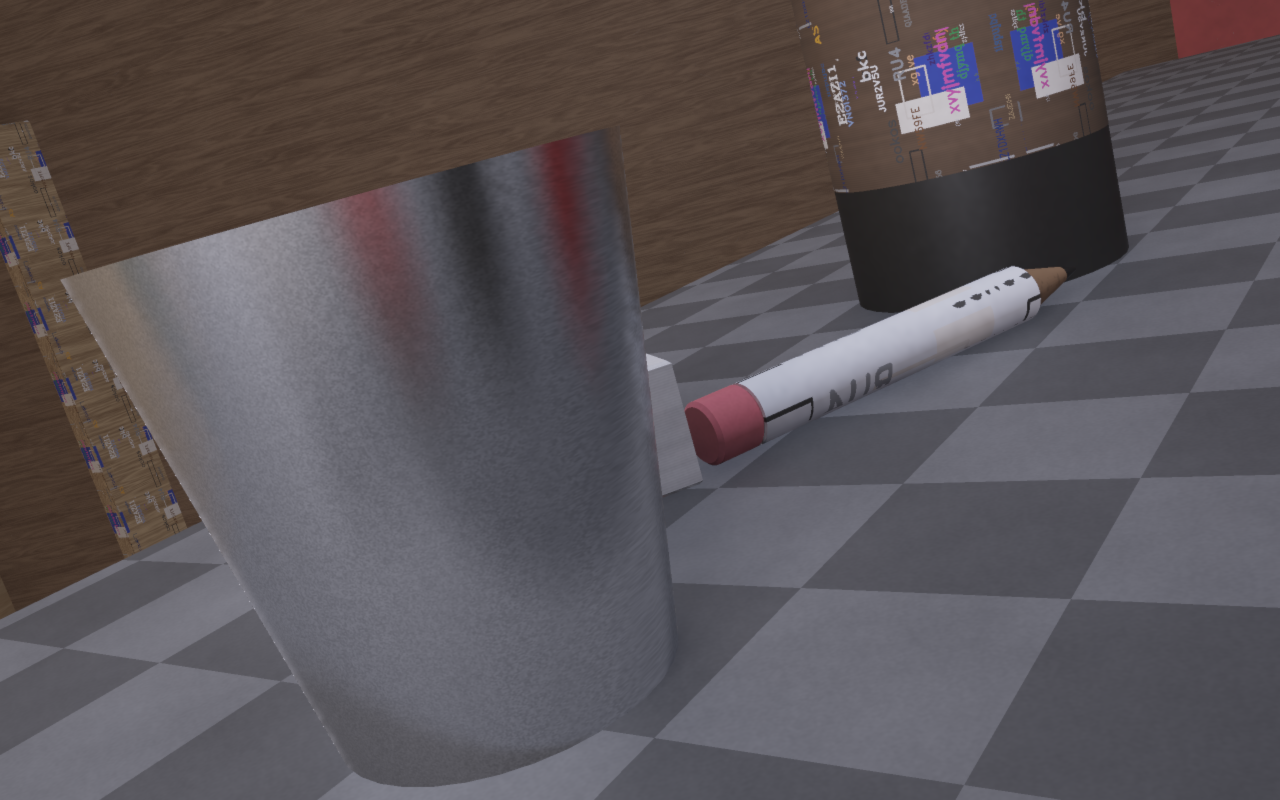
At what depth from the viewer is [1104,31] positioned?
266.0 centimetres

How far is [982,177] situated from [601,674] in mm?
229

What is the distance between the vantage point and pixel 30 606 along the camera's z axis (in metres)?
0.29

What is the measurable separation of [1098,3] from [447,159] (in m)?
1.65

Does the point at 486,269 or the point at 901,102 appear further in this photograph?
the point at 901,102

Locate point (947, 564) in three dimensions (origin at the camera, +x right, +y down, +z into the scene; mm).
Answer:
(48, 26, 172)

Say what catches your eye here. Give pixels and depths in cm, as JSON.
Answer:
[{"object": "marker", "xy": [865, 361], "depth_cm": 26.4}]

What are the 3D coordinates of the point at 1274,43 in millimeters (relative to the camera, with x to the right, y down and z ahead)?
(591, -332, 1029)

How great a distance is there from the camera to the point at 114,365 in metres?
0.14

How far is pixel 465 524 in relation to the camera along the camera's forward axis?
13.5 cm

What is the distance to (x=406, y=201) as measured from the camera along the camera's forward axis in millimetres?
121

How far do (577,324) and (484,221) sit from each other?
19 mm

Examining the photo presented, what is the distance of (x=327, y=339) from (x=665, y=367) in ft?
0.39

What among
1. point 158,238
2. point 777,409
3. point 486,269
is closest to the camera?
point 486,269

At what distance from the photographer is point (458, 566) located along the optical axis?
0.14 meters

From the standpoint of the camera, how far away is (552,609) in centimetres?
14.3

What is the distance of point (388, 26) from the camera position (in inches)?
110.34

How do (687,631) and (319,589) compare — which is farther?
(687,631)
